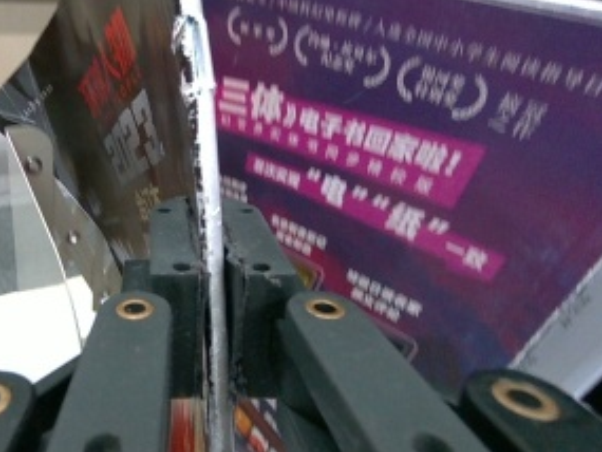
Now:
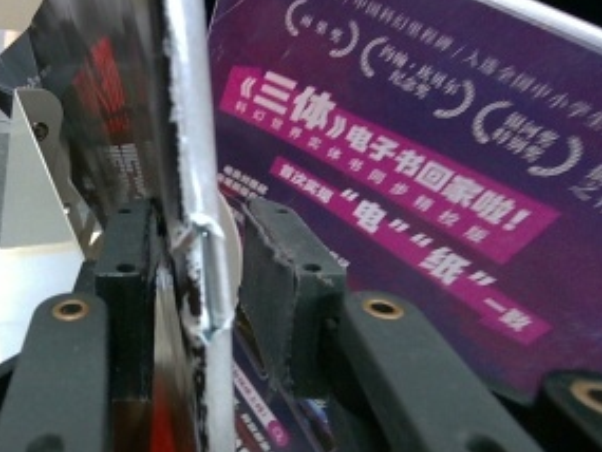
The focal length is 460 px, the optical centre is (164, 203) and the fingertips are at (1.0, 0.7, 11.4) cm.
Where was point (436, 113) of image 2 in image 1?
[365, 82]
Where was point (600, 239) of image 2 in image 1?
[524, 164]
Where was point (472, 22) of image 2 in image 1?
out of view
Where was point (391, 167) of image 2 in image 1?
[342, 141]
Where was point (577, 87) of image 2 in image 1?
[467, 31]
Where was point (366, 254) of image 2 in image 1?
[339, 227]
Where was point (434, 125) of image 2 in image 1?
[366, 94]
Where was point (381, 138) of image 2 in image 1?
[327, 116]
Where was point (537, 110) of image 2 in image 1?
[443, 59]
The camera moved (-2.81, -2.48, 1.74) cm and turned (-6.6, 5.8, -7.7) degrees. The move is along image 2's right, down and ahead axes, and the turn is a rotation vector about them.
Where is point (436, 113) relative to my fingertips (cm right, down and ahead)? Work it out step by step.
Match in image 1: (365, 82)
Lens distortion: small
With the camera's turn undone = (365, 82) rotated by (6.6, -5.8, 7.7) degrees = (335, 55)
Parallax in x = 335 - 436 = -101 px
Pixels from centre = 335 - 164 = 171 px
Depth = (focal length * move right - pixels from centre * move ahead) / parallax = (460 * (-2.81) - 171 * 1.74) / (-101) = (-1292.6 - 297.54) / (-101) = -1590.14 / (-101) = 15.7 cm
Right of the camera = (x - centre x) * depth / focal length = (436 - 164) * 15.7 / 460 = 9.3 cm
Down from the camera = (y - centre y) * depth / focal length = (113 - 203) * 15.7 / 460 = -3.1 cm
Offset = (right, down, depth) - fingertips = (9.3, -3.1, 15.7) - (1.0, 0.7, 11.4) = (8.3, -3.8, 4.3) cm
Between the fingers? no
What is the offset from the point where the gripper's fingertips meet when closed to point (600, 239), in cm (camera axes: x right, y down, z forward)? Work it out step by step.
Match in image 1: (524, 164)
Lens distortion: small
With the camera's turn undone = (524, 164) rotated by (6.6, -5.8, 7.7) degrees = (463, 158)
Parallax in x = 463 - 600 = -137 px
Pixels from centre = 463 - 164 = 299 px
Depth = (focal length * move right - pixels from centre * move ahead) / parallax = (460 * (-2.81) - 299 * 1.74) / (-137) = (-1292.6 - 520.26) / (-137) = -1812.86 / (-137) = 13.2 cm
Right of the camera ~ 12.7 cm
Down from the camera ~ 1.1 cm
Offset = (right, down, depth) - fingertips = (12.7, 1.1, 13.2) - (1.0, 0.7, 11.4) = (11.7, 0.4, 1.8) cm
Between the fingers? no
